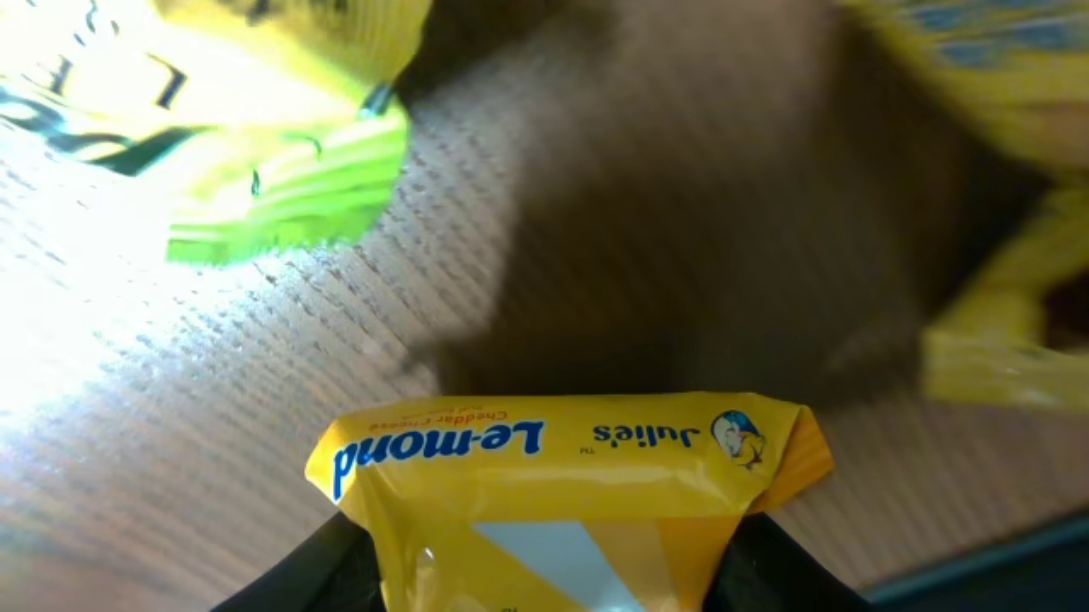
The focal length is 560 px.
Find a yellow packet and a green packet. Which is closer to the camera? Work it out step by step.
Yellow packet: at (550, 504), depth ≈ 7.0 cm
Green packet: at (216, 96), depth ≈ 4.0 cm
Depths: 4.0 < 7.0
Answer: green packet
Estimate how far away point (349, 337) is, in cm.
9.4
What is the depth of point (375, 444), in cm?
7.6
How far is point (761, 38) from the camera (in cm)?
6.8
